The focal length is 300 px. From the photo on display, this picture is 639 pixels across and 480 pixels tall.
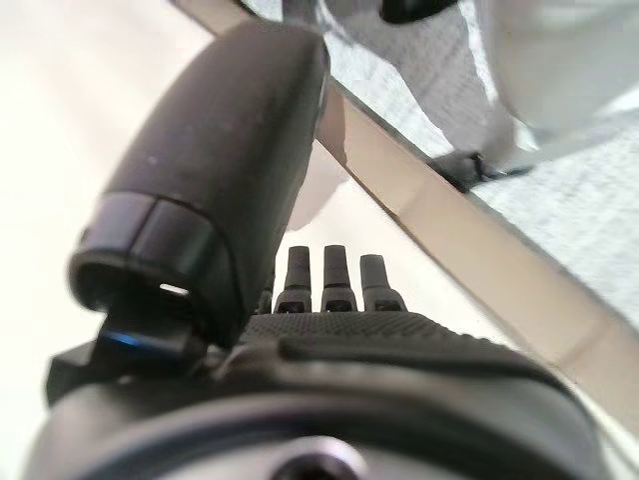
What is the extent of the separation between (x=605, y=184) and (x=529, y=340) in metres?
0.335

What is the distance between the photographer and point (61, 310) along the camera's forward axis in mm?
320

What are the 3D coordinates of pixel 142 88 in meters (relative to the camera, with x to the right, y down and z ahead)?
(-0.206, -0.201, 0.408)

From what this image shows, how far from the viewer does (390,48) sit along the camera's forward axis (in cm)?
57.0

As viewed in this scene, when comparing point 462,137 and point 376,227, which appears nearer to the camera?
point 376,227

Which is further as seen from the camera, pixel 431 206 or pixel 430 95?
pixel 430 95

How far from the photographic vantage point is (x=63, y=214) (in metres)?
0.346

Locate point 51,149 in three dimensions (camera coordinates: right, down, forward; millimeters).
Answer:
(-293, -106, 363)

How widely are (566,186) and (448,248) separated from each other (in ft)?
1.008

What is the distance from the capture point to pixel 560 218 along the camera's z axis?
1.596 ft

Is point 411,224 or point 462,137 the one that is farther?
point 462,137

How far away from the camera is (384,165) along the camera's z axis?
1.223 feet

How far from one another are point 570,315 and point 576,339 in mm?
25

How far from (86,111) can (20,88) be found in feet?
0.317

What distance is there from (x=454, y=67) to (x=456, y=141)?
0.127 metres

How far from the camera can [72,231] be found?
1.119 ft

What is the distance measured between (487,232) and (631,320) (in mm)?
374

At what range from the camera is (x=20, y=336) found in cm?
32.5

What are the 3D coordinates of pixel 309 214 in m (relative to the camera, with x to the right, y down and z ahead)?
(0.017, -0.029, 0.373)

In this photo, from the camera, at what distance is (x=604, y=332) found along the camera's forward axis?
0.305 m

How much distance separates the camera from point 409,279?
1.093ft
